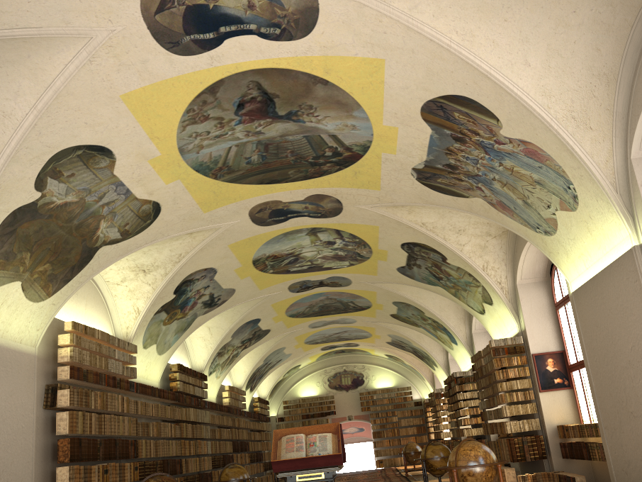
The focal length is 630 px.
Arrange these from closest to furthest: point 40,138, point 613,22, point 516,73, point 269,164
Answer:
point 613,22 → point 516,73 → point 40,138 → point 269,164

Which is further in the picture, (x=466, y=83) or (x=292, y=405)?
(x=292, y=405)

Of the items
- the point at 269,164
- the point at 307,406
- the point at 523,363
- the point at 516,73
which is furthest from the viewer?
the point at 307,406

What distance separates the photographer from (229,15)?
8.96m

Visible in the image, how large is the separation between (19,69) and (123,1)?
6.16 feet

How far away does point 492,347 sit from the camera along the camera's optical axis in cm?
1683

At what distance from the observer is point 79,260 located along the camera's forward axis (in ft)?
43.6

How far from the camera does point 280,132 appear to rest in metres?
12.3

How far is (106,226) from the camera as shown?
43.1 ft

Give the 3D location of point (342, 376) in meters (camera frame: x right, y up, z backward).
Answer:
(1.45, -9.10, -41.90)

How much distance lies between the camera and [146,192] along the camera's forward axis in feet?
42.6

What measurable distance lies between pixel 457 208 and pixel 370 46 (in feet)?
18.8

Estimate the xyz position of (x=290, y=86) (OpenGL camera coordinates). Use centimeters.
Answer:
(-53, 263, -1081)

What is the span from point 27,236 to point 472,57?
27.1 ft

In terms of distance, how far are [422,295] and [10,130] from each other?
17229mm

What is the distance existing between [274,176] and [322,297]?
40.3 feet

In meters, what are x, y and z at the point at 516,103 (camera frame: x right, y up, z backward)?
(3.00, 2.11, -9.69)

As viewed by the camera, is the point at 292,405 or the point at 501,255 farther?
the point at 292,405

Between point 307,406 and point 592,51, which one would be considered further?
point 307,406

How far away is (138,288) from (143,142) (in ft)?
22.4

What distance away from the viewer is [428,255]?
18400mm

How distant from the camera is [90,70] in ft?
30.4

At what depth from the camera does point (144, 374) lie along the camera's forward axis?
1919cm
